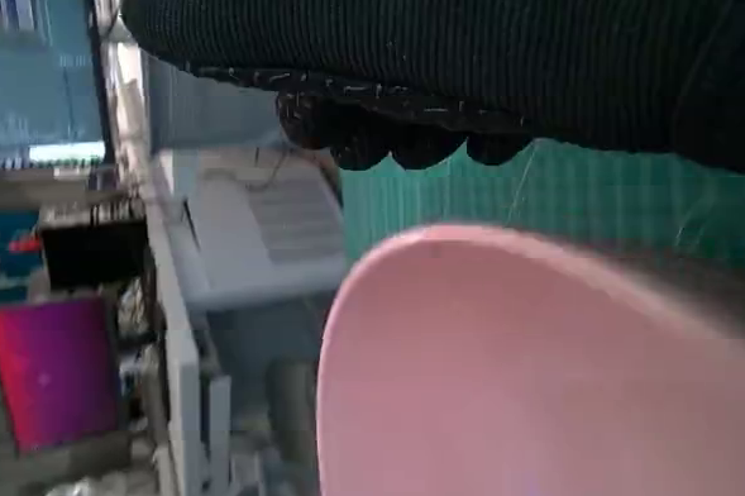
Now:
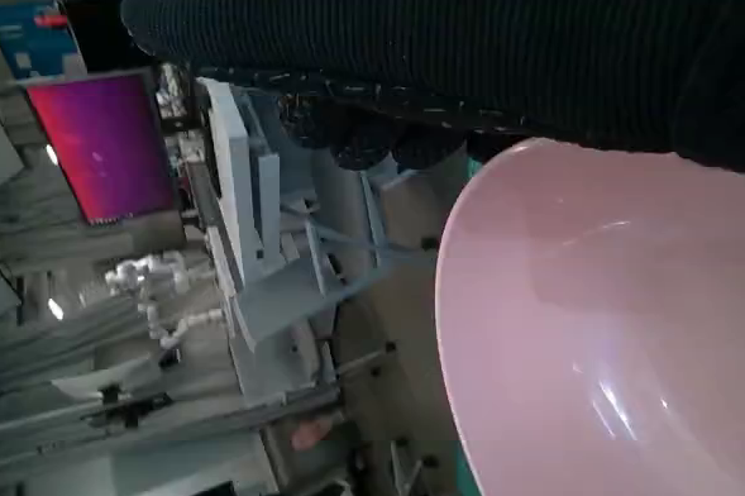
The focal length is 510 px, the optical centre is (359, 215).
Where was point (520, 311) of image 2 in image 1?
out of view
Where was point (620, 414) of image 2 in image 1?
out of view
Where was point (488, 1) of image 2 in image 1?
on the gripper
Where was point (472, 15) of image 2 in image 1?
on the gripper
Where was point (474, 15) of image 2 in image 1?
on the gripper
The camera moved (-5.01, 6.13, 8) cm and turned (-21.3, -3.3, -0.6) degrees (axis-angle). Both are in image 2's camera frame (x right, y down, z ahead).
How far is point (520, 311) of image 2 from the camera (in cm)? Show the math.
Match in image 1: out of view, so can't triangulate
Estimated depth ≈ 17.3 cm
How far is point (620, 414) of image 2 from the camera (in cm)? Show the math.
Match in image 1: out of view, so can't triangulate
Estimated depth ≈ 16.7 cm
